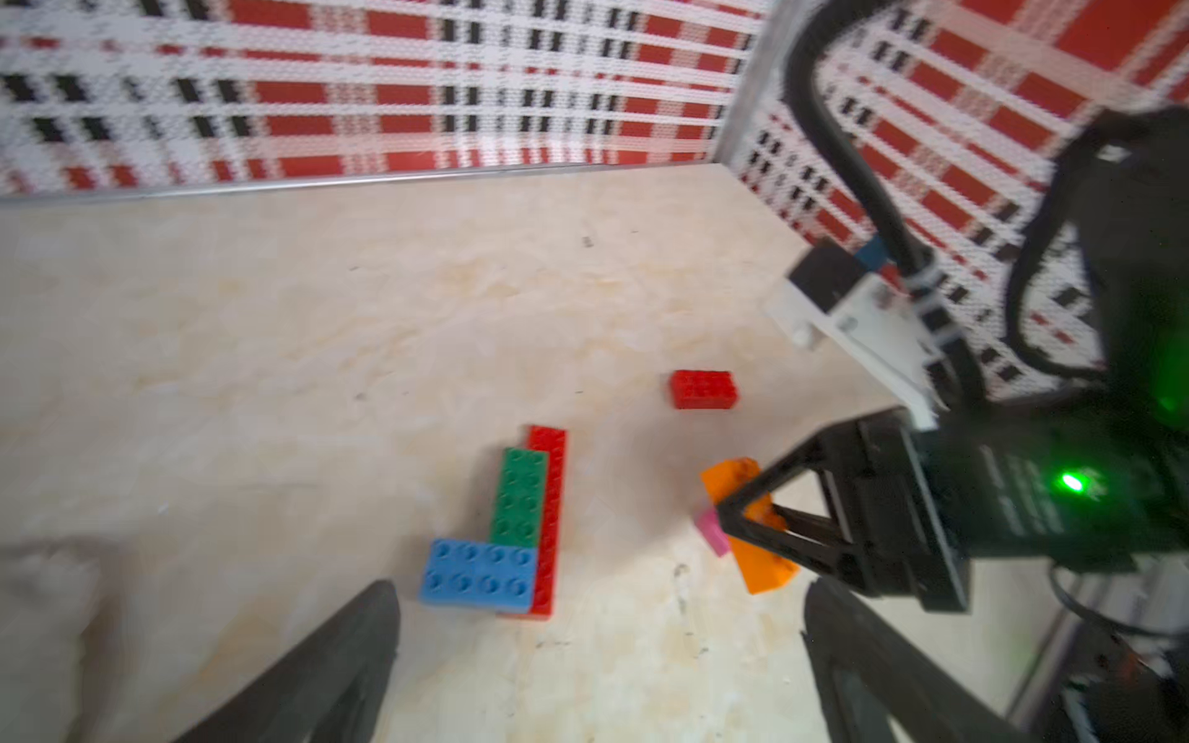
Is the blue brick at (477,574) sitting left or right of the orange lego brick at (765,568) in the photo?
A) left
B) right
A

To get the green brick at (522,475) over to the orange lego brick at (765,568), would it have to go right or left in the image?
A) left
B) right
B

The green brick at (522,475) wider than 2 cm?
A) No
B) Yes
B

